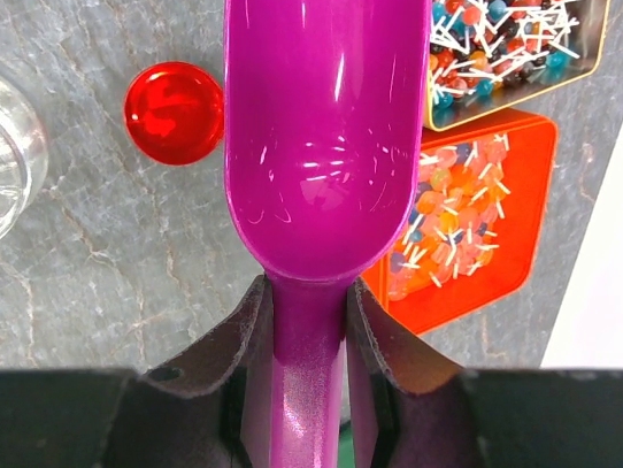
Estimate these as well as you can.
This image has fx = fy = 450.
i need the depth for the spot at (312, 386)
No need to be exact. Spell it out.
Fourteen centimetres.

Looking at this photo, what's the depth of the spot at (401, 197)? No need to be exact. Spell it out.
Thirteen centimetres.

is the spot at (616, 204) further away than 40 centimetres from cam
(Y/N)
Y.

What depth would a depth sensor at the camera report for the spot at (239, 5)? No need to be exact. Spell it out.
Twelve centimetres.

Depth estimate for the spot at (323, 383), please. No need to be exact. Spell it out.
Fourteen centimetres.

